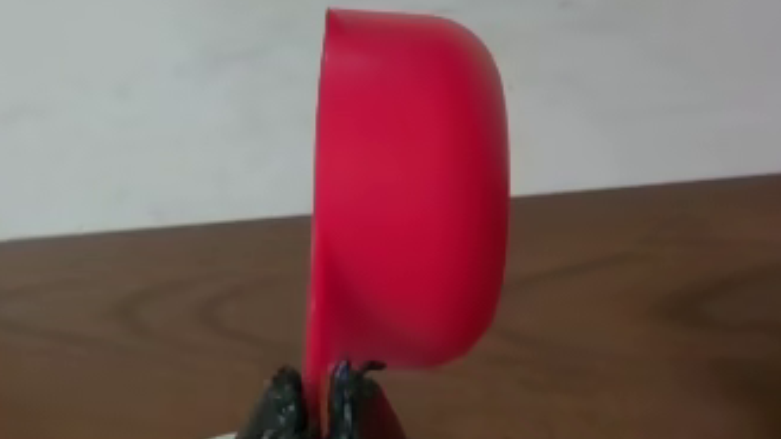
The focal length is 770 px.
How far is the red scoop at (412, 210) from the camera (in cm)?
9.6
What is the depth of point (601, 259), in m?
0.436
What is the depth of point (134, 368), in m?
0.539
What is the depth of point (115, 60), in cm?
61.2
